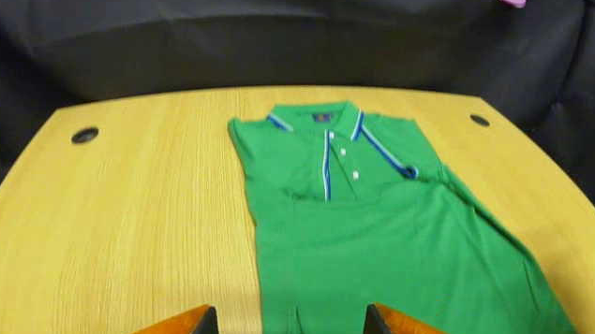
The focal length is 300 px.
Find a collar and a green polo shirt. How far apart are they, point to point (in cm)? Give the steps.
Collar: pixel (294, 117), depth ~ 46.5 cm
Green polo shirt: pixel (378, 232), depth ~ 30.5 cm
Difference across the image ~ 20.7 cm
Depth difference = 46.5 - 30.5 = 16.0 cm
Straight-line distance = sqrt(difference across the image**2 + depth difference**2) = sqrt(20.7**2 + 16.0**2) = 26.2 cm
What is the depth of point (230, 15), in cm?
45.1
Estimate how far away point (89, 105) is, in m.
0.51
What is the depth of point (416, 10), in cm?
48.6
